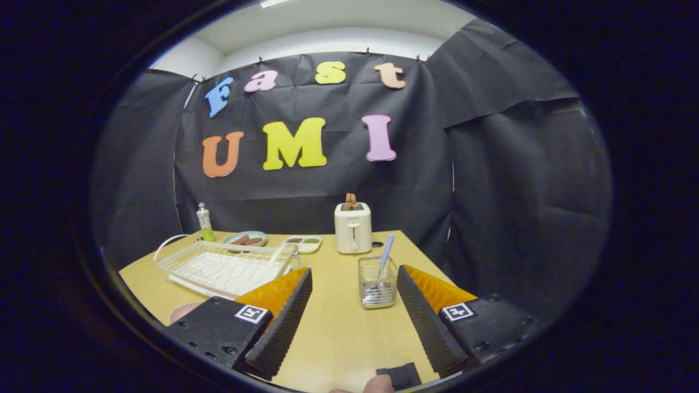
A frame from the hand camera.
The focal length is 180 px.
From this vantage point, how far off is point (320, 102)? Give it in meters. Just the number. 0.842
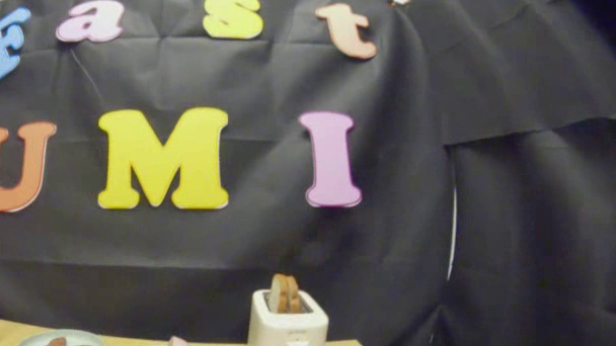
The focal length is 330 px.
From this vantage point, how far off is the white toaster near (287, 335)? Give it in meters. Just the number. 0.479
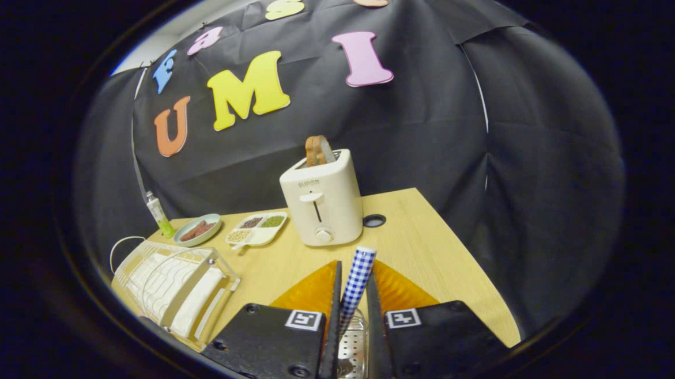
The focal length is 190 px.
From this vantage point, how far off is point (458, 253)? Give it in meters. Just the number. 0.233
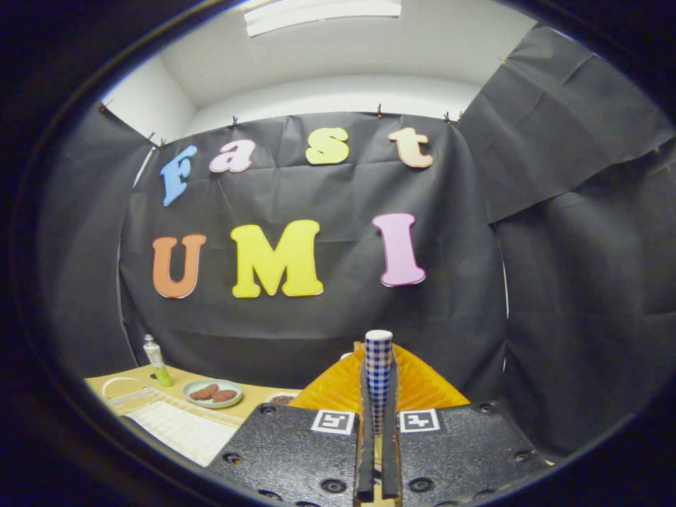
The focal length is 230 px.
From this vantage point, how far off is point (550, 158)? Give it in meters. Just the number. 0.409
